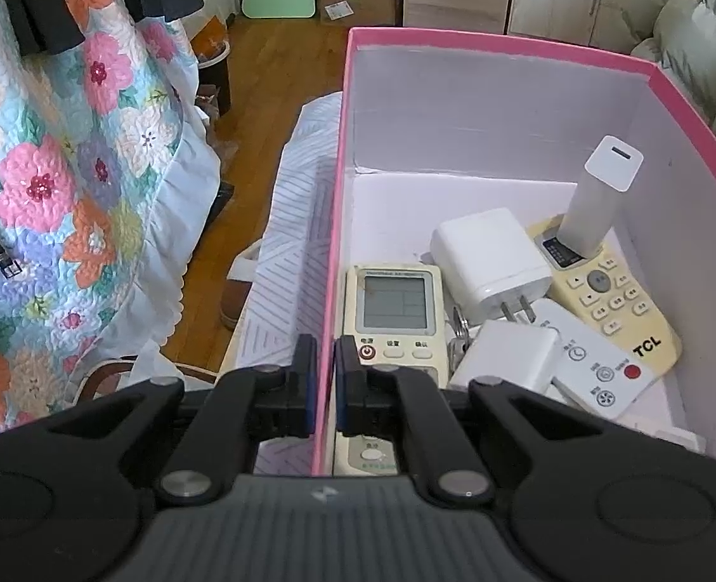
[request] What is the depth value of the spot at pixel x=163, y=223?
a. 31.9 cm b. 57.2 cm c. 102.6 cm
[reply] c
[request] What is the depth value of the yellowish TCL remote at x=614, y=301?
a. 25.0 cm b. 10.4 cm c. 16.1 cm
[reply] a
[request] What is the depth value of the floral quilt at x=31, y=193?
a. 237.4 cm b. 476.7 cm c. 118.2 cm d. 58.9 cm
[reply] d
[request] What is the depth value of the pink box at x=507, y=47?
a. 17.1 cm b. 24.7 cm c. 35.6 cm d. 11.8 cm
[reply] b
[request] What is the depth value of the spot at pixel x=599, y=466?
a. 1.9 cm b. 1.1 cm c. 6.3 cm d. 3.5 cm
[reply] c
